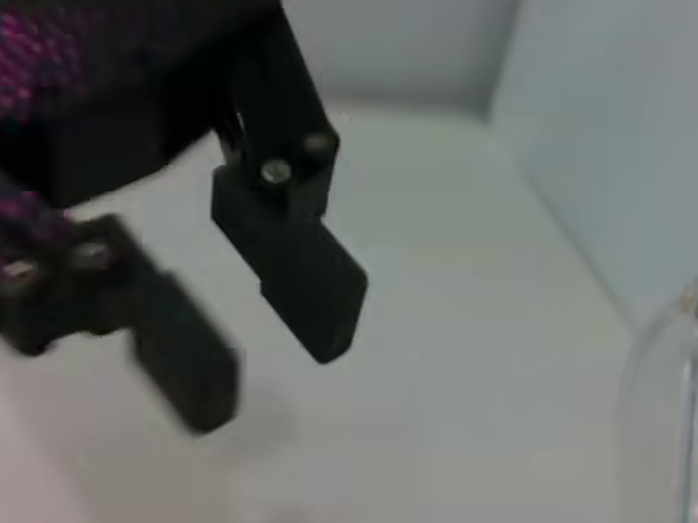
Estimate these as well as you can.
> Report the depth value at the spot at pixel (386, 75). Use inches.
34.4 in
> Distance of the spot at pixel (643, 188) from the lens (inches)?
25.5 in
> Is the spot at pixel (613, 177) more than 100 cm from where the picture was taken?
no
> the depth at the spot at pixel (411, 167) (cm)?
80.2 cm
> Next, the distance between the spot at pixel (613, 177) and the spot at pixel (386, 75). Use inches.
10.5 in
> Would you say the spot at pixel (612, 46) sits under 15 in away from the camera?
no
